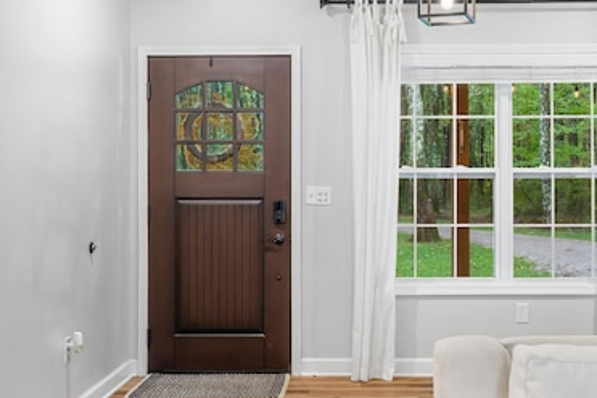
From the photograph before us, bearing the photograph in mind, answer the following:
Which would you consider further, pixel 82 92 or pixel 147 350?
pixel 147 350

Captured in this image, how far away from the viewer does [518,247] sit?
16.5ft

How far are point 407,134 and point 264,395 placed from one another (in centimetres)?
181

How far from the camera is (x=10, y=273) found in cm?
341

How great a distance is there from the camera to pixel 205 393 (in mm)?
4642

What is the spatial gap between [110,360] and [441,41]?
2705 mm

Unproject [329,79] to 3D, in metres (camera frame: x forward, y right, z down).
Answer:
(5.00, 0.19, -0.73)

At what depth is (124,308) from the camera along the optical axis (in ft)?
16.5

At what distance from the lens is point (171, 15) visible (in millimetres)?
5096

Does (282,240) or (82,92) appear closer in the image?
(82,92)

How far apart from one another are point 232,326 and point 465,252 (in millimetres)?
1523

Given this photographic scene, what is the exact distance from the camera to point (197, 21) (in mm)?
5076

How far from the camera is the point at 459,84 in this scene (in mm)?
5018

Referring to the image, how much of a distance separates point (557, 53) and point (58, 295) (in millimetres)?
3153

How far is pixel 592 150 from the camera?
4.97 m

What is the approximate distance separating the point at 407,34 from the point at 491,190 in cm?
111

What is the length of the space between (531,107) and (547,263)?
3.25ft

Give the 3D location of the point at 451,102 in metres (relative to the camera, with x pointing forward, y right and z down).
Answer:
(5.06, 0.96, -0.61)

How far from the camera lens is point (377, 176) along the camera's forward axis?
4.89 metres

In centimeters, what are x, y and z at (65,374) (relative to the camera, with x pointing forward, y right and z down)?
(403, -110, 83)
